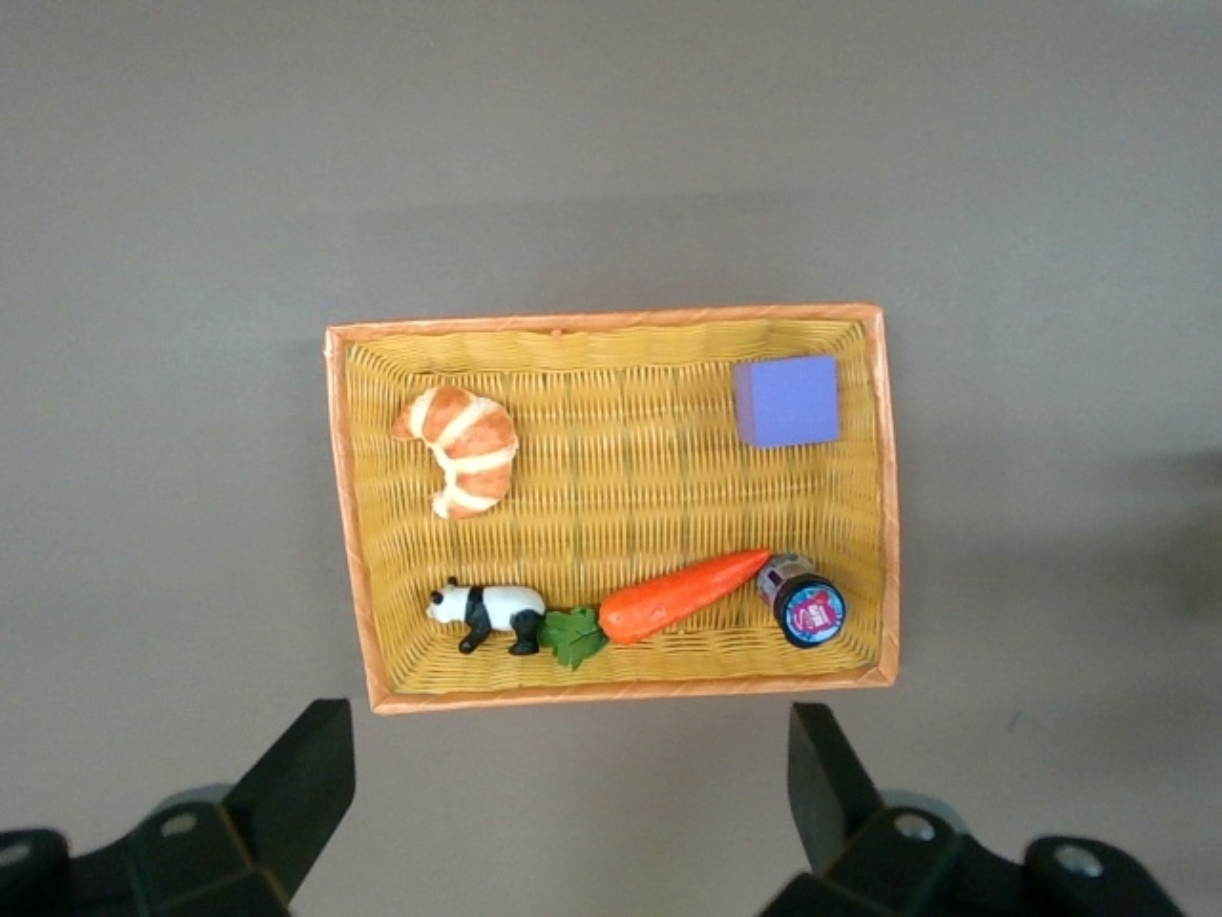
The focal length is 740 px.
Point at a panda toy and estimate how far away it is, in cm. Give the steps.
Position in the image: (489, 610)
Edges: (428, 610), (539, 626)
Size in the image = sqrt((539 - 428)**2 + (626 - 610)**2) = 112 px
Actual size ~ 8.7 cm
Distance from the camera = focal length * actual size / size in the image = 740 * 8.7 / 112 = 57.5 cm
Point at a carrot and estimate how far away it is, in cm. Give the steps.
Position in the image: (634, 612)
Edges: (601, 629), (763, 548)
Size in the image = sqrt((763 - 601)**2 + (629 - 548)**2) = 181 px
Actual size ~ 14.2 cm
Distance from the camera = focal length * actual size / size in the image = 740 * 14.2 / 181 = 58.1 cm
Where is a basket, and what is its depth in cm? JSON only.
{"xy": [638, 482], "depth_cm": 59.1}
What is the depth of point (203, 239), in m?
0.564
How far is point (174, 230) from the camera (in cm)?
56.3
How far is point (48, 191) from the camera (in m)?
0.556
